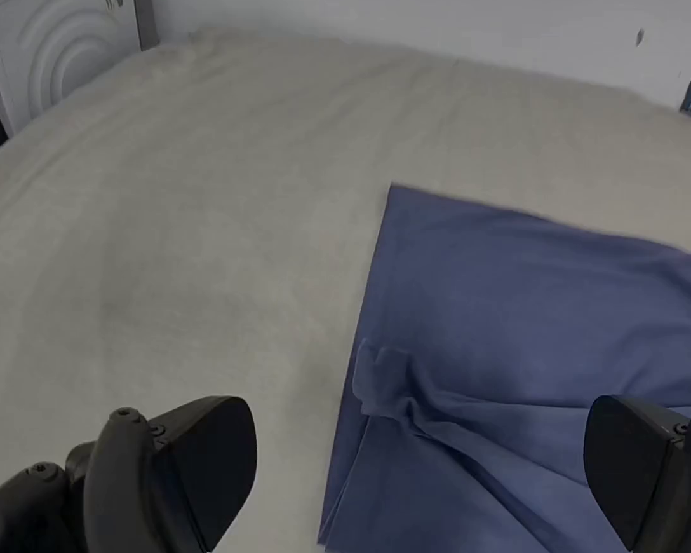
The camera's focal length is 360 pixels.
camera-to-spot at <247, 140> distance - 450 mm
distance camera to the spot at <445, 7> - 745 mm
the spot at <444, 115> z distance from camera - 499 mm
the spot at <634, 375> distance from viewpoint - 220 mm
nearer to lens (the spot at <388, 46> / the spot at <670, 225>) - the spot at <670, 225>
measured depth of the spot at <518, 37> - 737 mm
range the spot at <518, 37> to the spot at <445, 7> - 219 mm
